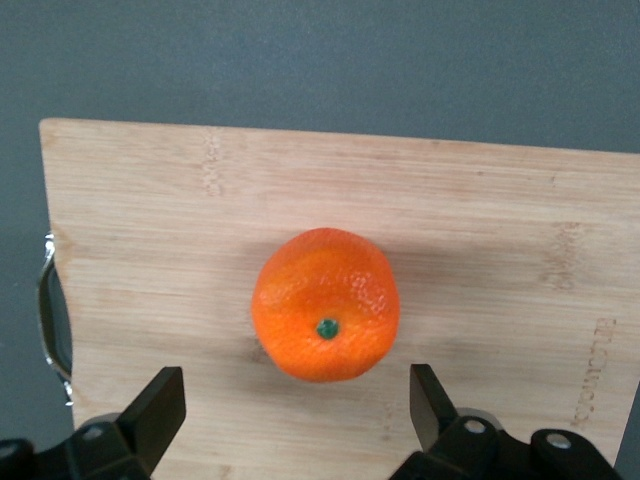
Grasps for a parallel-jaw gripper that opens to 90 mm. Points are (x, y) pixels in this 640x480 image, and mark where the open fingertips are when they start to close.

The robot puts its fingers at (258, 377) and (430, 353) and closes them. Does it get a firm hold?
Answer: No

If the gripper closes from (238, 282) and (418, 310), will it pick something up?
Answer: Yes

